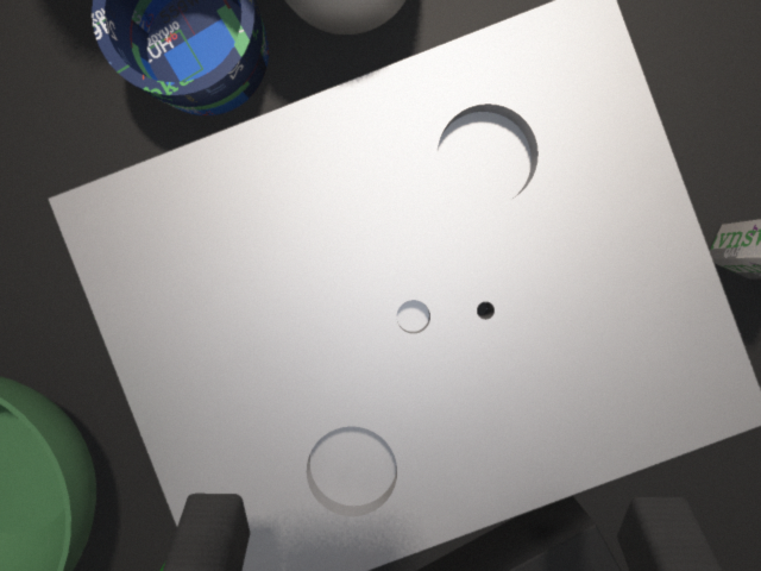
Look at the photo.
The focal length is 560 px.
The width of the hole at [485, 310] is 0.6 centimeters.
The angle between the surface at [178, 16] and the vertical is 90 degrees.
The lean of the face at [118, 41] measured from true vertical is 3 degrees.
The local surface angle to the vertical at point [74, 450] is 9 degrees.
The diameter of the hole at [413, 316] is 1.1 centimeters.
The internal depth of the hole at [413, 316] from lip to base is 0.7 centimeters.
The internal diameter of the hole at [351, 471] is 3.0 centimeters.
